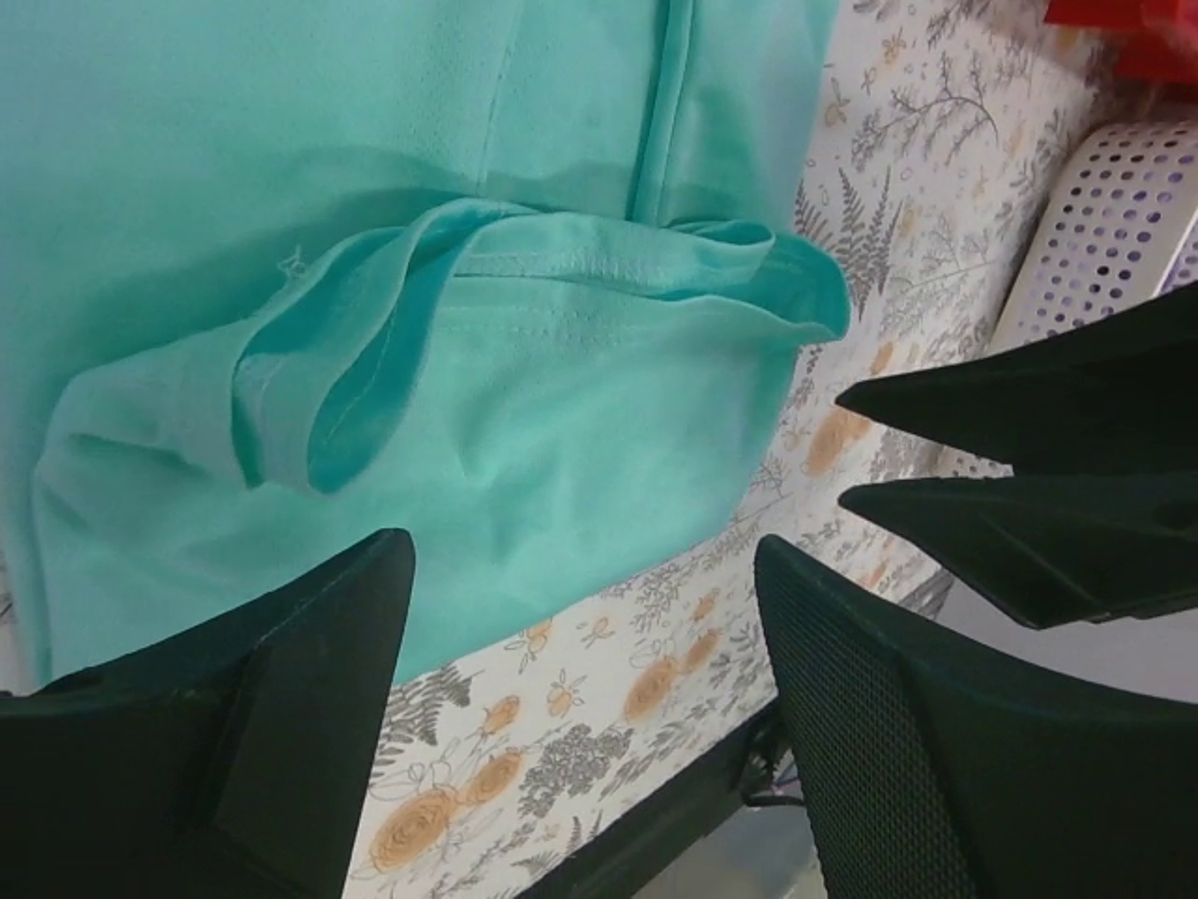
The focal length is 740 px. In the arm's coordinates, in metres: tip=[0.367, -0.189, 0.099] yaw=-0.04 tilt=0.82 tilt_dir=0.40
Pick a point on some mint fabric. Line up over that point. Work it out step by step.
Mint fabric: at (452, 272)
Spot straight below the gripper: (403, 429)
Offset right in the image ≈ 0.008 m
Offset up in the image ≈ 0.043 m
Image right, in the arm's axes = (cos(yaw), sin(yaw)) = (cos(-0.04), sin(-0.04)) = (0.999, -0.040)
Image up, in the arm's axes = (-sin(yaw), cos(yaw)) = (0.040, 0.999)
Move = offset right × image right + offset up × image up = 0.008 × (0.999, -0.040) + 0.043 × (0.040, 0.999) = (0.010, 0.043) m
New position = tip + move = (0.367, -0.189) + (0.010, 0.043) = (0.377, -0.146) m
Distance to move = √(0.010² + 0.043²) = 0.044 m
Lined up before moving (within 0.02 m)? 0.044 ≥ 0.02, so no
